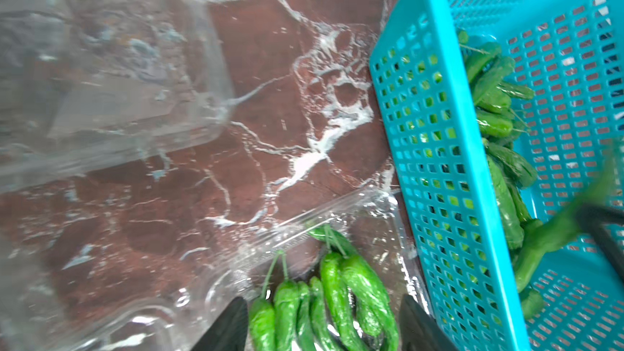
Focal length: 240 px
Question: I'd like to know the vertical offset, gripper frame, from my fingers' line to the teal basket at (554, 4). Answer in millimetres. Roughly is fine.
Answer: 117 mm up

Question: Is the pepper at (360, 276) on the gripper's line, within 30 mm?
Answer: Nope

Question: In the approach direction, what's the distance between the fingertips and the teal basket (millimetres)? Roughly is fine.
Answer: Approx. 235 mm

Question: How much more must the gripper move forward for its fingers to be level with the pepper at (360, 276) (millimetres)? Roughly is fine.
Answer: Approx. 60 mm

